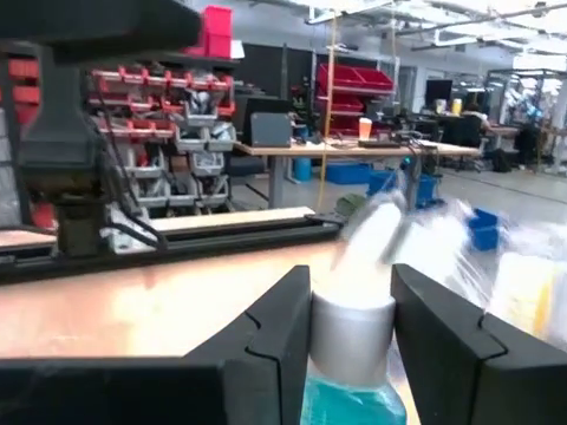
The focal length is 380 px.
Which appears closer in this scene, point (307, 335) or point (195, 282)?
point (307, 335)

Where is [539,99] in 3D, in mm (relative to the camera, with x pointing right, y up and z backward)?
(3599, 1591, -5083)

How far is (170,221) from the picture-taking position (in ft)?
2.014

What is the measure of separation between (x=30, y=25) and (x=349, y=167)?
12.141 feet

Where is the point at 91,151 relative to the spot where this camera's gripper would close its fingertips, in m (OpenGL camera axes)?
(-0.225, 0.085, -0.320)

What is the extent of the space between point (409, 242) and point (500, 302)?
0.034m

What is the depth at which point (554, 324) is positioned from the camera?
0.101m

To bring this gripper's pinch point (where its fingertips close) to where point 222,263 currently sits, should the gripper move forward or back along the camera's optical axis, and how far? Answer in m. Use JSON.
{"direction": "forward", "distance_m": 0.392}

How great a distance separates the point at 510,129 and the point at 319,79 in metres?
2.915

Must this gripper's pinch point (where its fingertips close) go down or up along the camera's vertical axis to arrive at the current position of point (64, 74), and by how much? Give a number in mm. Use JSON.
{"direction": "up", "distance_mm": 164}

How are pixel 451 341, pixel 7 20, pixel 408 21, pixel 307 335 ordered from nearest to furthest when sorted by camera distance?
1. pixel 451 341
2. pixel 307 335
3. pixel 7 20
4. pixel 408 21

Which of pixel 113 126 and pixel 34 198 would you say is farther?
pixel 113 126

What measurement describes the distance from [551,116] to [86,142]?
6.269 m

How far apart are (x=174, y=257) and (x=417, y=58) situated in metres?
5.484

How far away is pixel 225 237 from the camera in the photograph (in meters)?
0.540

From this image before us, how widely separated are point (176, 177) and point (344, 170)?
204.7cm

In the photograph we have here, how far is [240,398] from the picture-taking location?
0.131 feet

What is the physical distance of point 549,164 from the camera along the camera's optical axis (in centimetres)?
521.2

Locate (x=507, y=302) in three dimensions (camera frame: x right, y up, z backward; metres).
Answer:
(0.066, -0.026, -0.107)

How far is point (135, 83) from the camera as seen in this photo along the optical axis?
1893 mm

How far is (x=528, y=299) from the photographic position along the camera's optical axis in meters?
0.105

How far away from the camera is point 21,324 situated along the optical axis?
0.363 meters

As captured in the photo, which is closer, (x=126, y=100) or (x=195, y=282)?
(x=195, y=282)

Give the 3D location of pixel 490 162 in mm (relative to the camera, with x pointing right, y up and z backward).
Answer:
(3046, 739, -5377)

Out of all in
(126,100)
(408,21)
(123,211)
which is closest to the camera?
(123,211)

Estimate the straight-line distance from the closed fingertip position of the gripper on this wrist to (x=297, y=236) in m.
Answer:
0.461

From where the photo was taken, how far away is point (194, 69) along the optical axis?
76.63 inches
